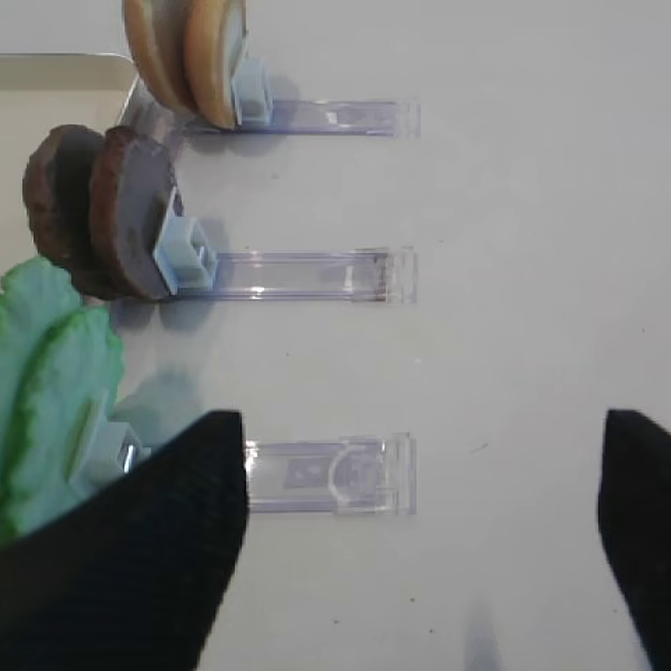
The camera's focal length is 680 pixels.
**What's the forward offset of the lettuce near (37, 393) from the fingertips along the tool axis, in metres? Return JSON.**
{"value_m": 0.113}

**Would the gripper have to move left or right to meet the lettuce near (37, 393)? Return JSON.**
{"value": "left"}

